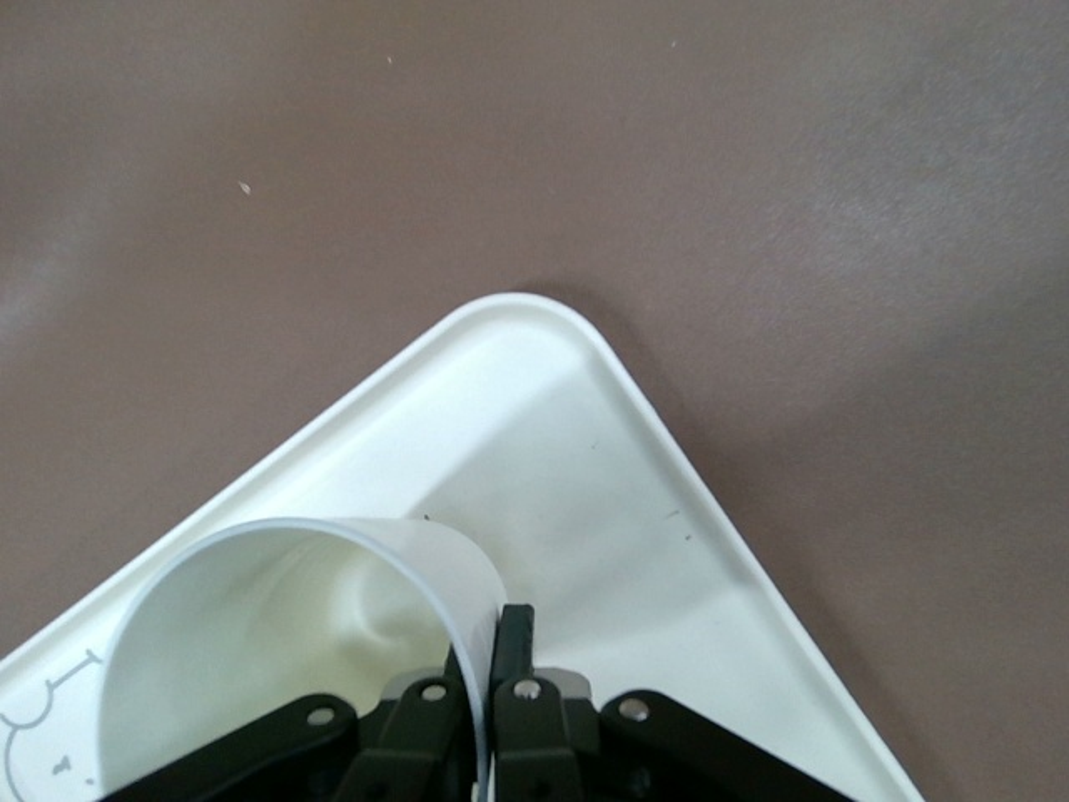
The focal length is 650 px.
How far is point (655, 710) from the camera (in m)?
0.11
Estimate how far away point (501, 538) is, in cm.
20.5
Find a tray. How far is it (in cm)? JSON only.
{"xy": [506, 430], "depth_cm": 20.2}
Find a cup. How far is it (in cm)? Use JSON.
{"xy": [279, 610], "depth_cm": 17.1}
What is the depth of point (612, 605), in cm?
19.8
